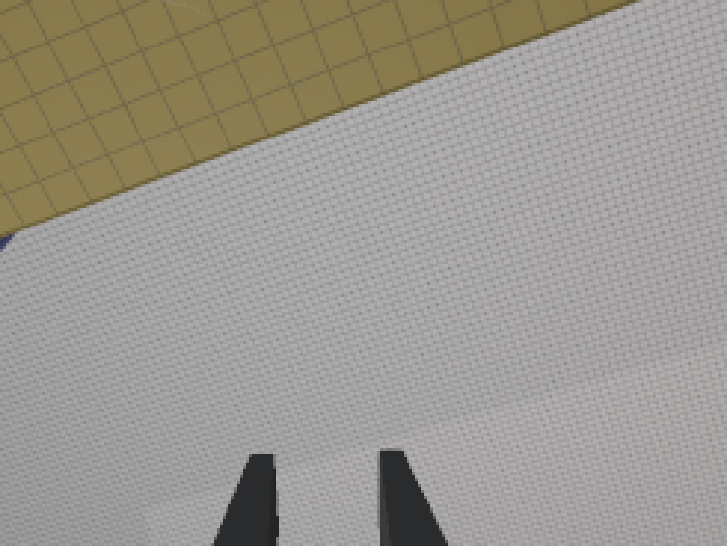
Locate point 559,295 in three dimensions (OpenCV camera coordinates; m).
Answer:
(0.212, 0.025, 1.110)

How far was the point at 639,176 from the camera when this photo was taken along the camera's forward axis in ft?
3.435

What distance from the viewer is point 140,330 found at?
1154 mm

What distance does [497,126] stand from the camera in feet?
3.381

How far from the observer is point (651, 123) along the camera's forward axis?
1.022 meters

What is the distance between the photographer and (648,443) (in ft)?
3.903

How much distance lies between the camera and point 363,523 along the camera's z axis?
126.2 cm

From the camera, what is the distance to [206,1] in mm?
297

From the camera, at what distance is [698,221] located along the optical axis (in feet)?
3.495

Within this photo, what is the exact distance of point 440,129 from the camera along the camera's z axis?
40.72 inches
